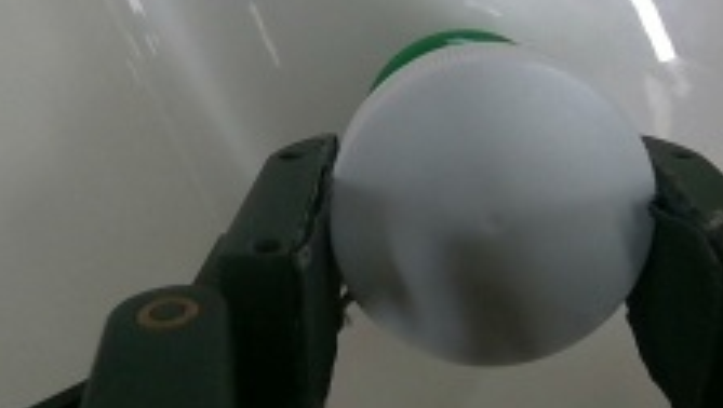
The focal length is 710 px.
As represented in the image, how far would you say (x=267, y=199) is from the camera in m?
0.085

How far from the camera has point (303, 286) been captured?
0.074 meters

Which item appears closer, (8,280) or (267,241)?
(267,241)

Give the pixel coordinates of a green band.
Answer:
[436, 46]

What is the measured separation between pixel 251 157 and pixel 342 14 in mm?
38

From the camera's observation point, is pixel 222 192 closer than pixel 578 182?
No

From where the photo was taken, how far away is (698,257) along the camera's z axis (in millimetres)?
73

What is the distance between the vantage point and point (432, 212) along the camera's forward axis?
84 millimetres

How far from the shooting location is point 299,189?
8.7cm

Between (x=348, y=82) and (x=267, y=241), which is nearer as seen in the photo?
(x=267, y=241)

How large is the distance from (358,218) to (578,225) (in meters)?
0.026

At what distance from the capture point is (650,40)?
14.3 cm

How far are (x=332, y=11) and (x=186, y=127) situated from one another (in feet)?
0.138

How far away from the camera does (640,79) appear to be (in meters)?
0.147

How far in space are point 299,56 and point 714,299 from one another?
10.4cm

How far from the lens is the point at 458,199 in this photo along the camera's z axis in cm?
8.3

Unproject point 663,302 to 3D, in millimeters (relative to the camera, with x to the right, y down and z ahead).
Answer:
(36, 12, 81)

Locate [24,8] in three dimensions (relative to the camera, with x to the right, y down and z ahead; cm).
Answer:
(-6.1, -3.6, 13.2)
